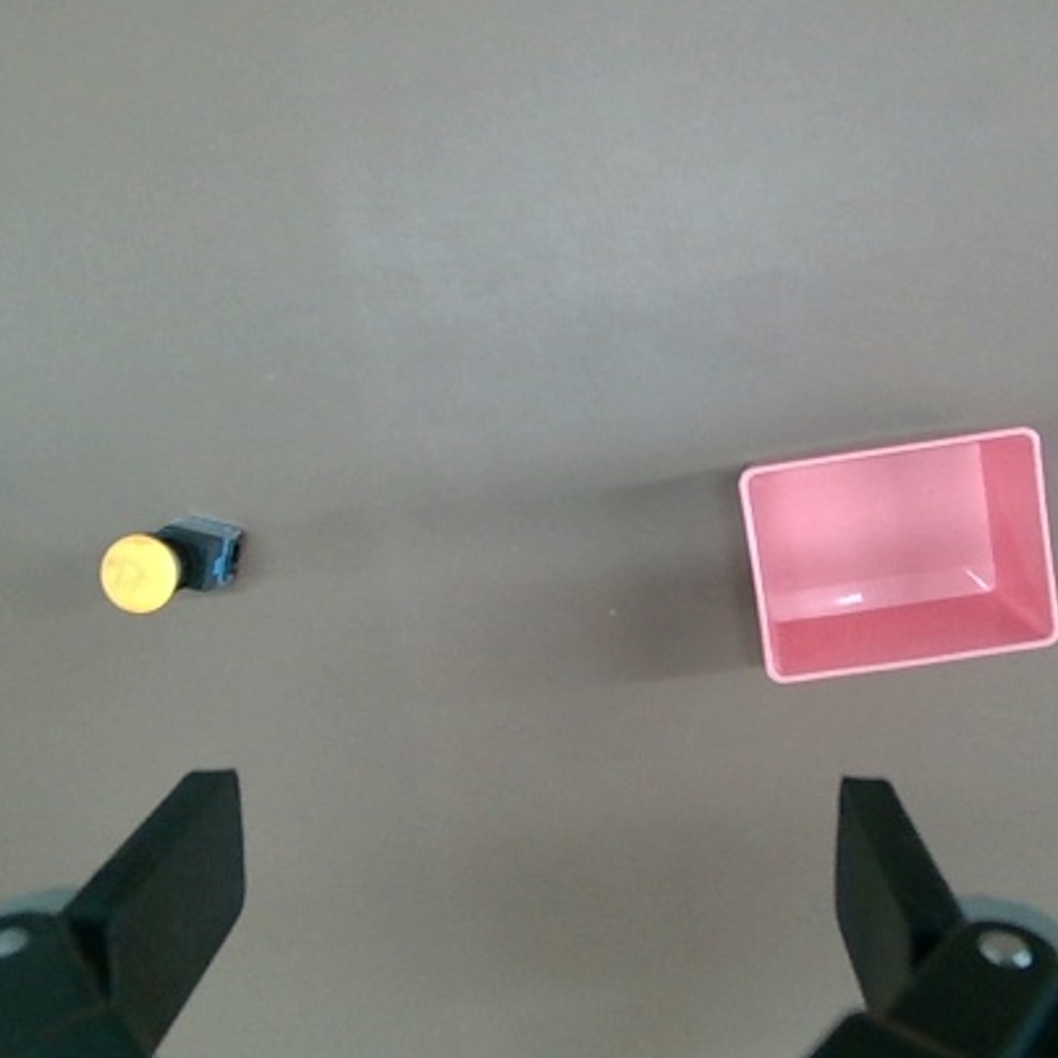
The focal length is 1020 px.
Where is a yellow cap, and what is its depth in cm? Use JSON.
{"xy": [142, 566], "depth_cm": 49.9}
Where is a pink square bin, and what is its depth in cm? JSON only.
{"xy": [899, 559], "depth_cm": 55.7}
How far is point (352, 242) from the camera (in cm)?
55.3
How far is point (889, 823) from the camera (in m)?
0.13
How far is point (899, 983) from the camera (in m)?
0.12
